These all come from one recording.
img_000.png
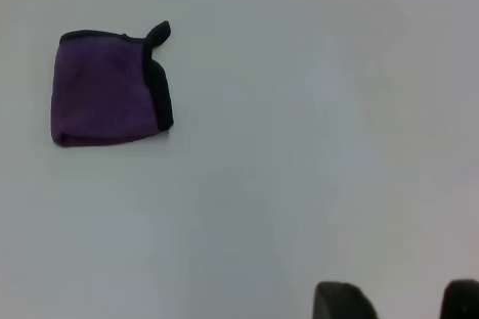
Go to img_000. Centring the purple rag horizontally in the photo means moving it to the right.
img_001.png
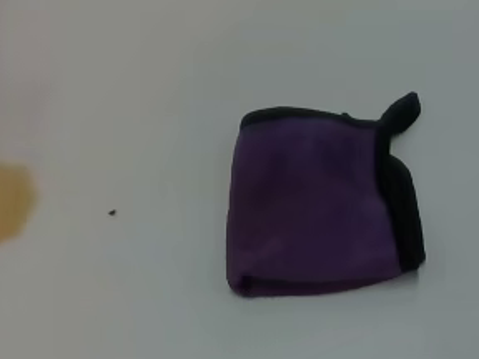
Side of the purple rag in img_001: right.
